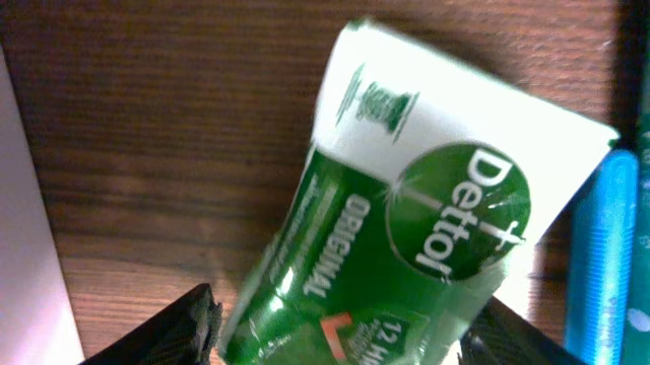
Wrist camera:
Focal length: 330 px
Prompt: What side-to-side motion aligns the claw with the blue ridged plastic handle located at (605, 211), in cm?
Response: Right: 7.1 centimetres.

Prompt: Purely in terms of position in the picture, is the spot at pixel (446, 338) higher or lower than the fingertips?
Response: Lower.

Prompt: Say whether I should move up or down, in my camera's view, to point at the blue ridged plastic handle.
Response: Up.

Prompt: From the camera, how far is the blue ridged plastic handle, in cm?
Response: Approx. 8.2 centimetres.

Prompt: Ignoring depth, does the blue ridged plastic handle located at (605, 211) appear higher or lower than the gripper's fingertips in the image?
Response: Higher.

